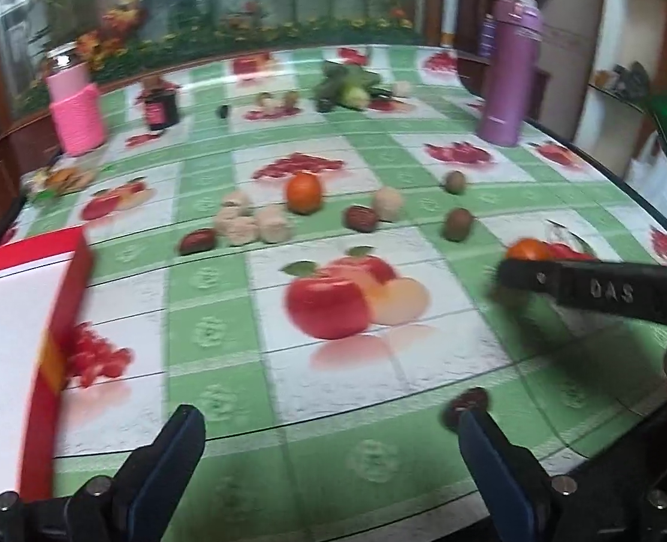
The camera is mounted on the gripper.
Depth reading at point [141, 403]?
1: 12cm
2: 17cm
2
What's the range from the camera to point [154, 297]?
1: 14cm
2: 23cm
2
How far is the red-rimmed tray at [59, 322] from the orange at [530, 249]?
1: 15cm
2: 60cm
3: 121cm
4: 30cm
4
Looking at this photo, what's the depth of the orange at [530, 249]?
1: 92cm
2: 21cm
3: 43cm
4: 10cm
2
